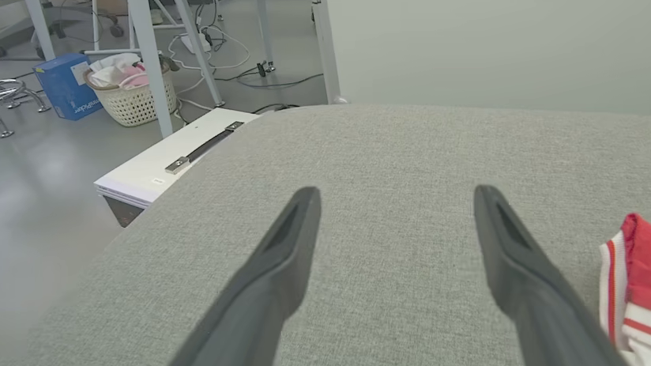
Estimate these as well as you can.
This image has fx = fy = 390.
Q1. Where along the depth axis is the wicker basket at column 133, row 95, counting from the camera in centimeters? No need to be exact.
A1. approximately 136 cm

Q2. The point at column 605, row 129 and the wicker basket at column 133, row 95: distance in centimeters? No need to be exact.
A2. approximately 139 cm

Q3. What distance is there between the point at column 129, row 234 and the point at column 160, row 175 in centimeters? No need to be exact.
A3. approximately 46 cm

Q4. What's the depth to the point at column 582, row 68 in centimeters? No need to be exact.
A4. approximately 55 cm

